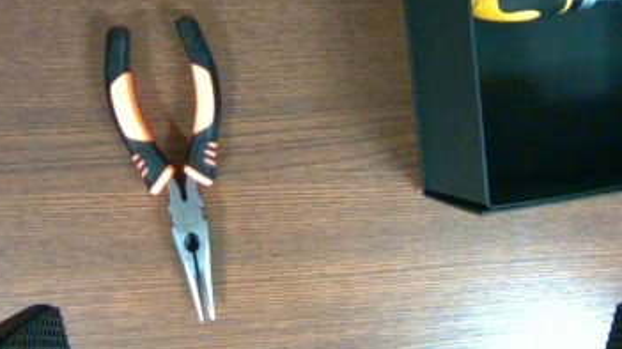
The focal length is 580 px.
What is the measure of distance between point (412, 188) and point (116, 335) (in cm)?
18.6

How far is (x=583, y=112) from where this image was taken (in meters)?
0.358

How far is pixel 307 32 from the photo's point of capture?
33.0 cm

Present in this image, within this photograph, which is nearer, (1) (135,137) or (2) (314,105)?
(1) (135,137)

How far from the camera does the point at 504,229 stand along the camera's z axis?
14.07 inches

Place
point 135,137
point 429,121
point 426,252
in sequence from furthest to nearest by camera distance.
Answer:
point 426,252 > point 429,121 > point 135,137

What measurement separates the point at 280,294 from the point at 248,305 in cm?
1.9

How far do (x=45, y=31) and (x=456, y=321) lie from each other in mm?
290

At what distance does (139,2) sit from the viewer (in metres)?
0.316

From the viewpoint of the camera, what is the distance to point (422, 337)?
354 mm

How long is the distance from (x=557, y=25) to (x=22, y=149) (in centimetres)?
32.2

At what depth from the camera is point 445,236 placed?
0.352 meters

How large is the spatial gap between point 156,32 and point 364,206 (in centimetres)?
15.4

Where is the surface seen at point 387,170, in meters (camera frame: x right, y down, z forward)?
(0.046, -0.002, 0.343)

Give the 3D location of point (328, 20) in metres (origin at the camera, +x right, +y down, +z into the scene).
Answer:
(0.011, -0.090, 0.332)

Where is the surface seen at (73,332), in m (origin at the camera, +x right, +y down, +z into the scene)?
(-0.128, 0.084, 0.324)

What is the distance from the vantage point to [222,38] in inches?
12.74

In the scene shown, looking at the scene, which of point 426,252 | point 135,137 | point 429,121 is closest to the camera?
point 135,137

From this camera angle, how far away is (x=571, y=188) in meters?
0.284

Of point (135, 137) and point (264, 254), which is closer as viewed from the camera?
point (135, 137)

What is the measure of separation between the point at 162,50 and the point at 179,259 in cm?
11.7

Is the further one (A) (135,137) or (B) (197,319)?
(B) (197,319)

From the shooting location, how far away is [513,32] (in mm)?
347
